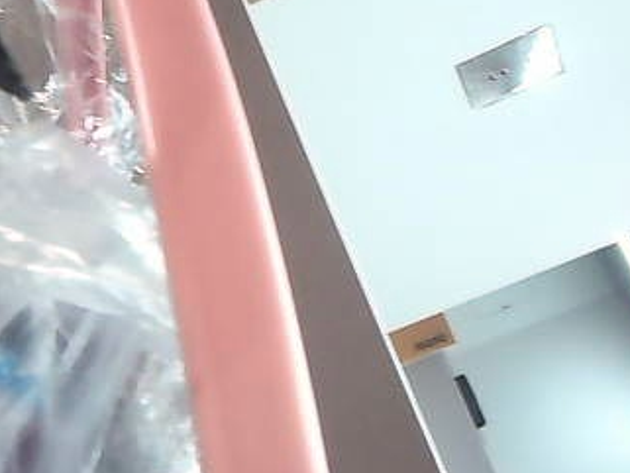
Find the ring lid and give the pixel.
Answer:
[195,275]

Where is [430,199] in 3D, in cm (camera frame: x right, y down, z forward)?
(26.6, -8.7, 209.5)

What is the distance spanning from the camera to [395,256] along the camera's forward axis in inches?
84.69

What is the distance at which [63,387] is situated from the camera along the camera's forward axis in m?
0.169

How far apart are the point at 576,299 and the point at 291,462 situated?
6.520 metres

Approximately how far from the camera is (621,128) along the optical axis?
2.083 meters

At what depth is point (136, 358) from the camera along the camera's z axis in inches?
6.66

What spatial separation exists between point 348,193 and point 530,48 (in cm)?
50.4

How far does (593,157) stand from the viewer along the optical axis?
2.107 m

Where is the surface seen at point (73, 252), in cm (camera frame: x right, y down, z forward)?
(-3.9, 0.3, 14.3)

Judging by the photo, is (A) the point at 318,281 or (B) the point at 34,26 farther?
(A) the point at 318,281

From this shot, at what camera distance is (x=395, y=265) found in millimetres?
2163

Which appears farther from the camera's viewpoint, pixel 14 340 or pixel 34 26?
pixel 34 26

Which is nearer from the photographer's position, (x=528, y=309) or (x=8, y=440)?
(x=8, y=440)

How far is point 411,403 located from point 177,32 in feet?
1.630

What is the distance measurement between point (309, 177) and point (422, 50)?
1386 mm

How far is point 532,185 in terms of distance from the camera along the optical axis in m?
2.117

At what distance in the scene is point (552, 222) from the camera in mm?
2168
